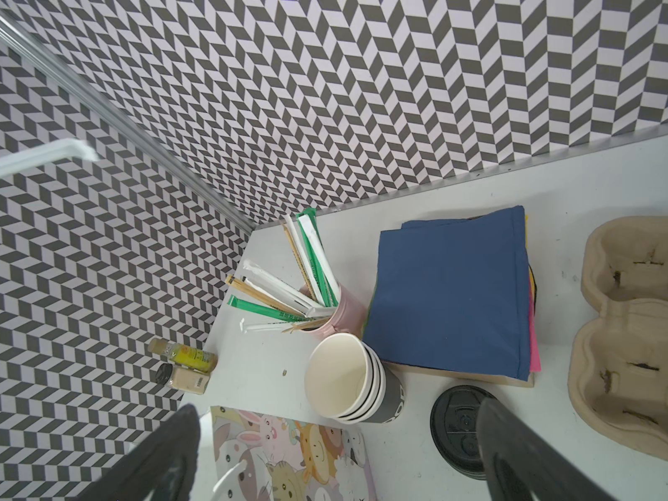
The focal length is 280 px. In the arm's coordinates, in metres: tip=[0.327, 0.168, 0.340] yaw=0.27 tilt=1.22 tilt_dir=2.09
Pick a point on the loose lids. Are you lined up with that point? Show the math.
Loose lids: pixel (460, 429)
Spot straight below the gripper: (479, 477)
Error right in the image ≈ -0.001 m
Error up in the image ≈ 0.039 m
Image right, in the arm's axes = (cos(yaw), sin(yaw)) = (cos(0.27), sin(0.27)) = (0.964, 0.267)
Image up, in the arm's axes = (-sin(yaw), cos(yaw)) = (-0.267, 0.964)
Move = error right × image right + error up × image up = -0.001 × (0.964, 0.267) + 0.039 × (-0.267, 0.964) = (-0.011, 0.037) m
New position = tip + move = (0.327, 0.168) + (-0.011, 0.037) = (0.316, 0.205) m
Distance to move = √((-0.011)² + 0.037²) = 0.039 m
Lined up (within 0.02 m)? 0.039 ≥ 0.02, so no
